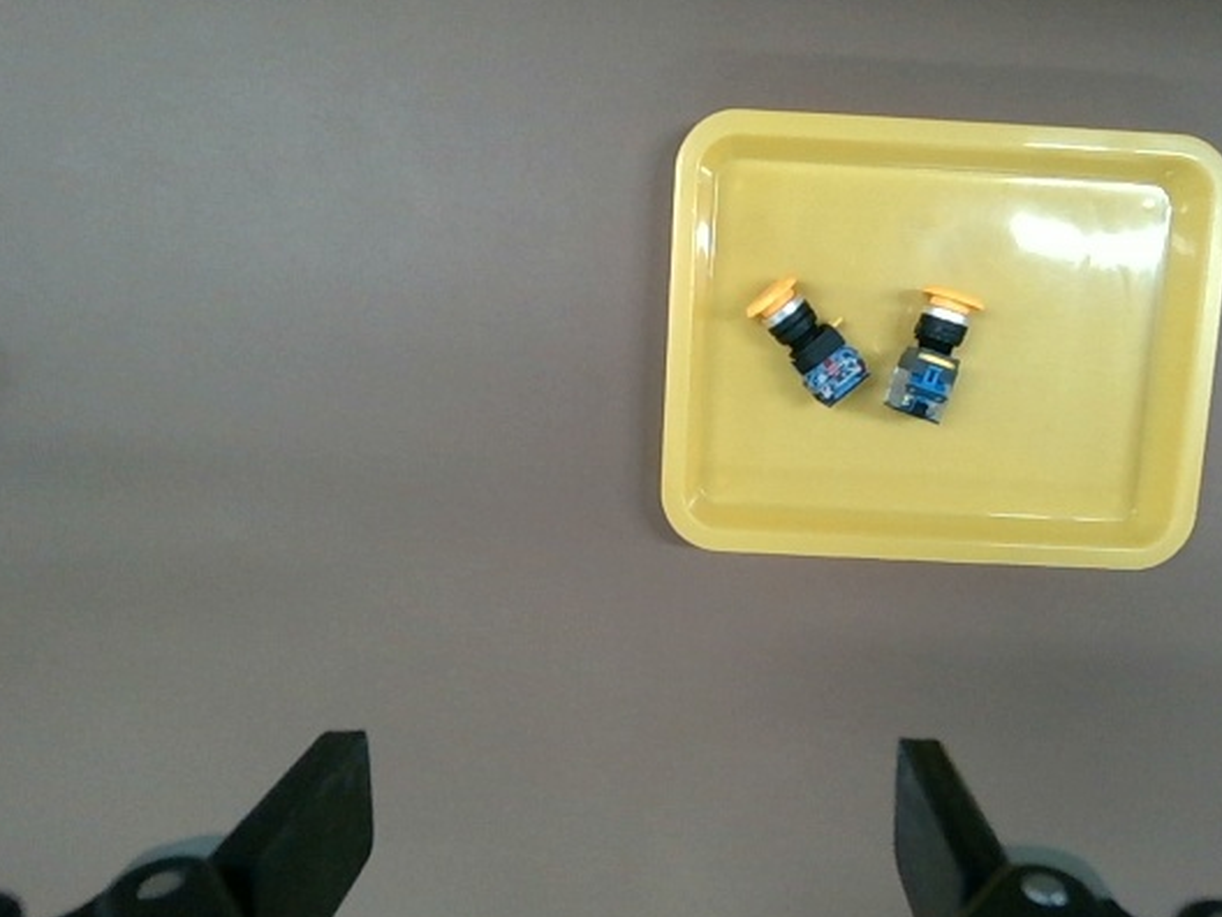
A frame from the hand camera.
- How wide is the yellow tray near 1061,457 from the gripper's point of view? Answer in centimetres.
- Roughly 32.9 cm.
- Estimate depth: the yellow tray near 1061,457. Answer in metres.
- Roughly 0.576 m.
